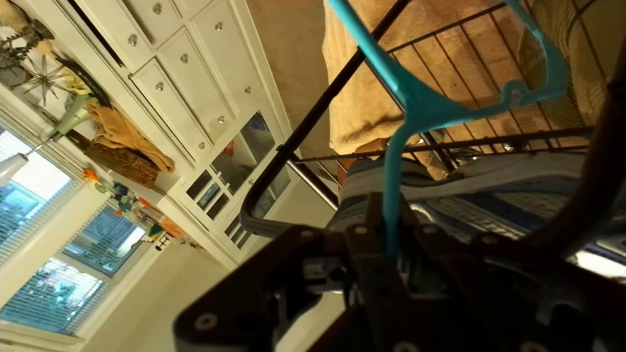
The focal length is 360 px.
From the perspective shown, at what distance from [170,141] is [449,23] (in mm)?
1583

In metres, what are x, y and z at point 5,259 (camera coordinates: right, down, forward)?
(-1.537, 0.408, 1.784)

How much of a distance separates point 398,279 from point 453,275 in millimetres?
15

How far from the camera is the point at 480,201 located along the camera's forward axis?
0.19m

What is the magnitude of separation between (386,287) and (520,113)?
54.9 cm

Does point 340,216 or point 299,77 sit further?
point 299,77

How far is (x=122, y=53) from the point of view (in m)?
1.39

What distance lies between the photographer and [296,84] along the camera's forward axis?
2.14 meters

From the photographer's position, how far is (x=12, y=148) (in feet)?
5.33

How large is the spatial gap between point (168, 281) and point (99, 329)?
514 mm

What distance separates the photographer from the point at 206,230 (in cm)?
232.2

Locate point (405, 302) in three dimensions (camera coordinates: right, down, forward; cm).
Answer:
(2.1, 2.9, 8.4)

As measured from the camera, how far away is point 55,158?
1.77 meters

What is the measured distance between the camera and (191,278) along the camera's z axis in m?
2.69

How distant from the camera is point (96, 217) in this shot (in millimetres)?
2214

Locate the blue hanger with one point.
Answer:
(425, 110)

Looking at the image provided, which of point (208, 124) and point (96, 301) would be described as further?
point (96, 301)

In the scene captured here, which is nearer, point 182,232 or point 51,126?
point 51,126

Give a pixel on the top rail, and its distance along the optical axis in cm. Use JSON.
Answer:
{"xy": [261, 226], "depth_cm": 28.7}
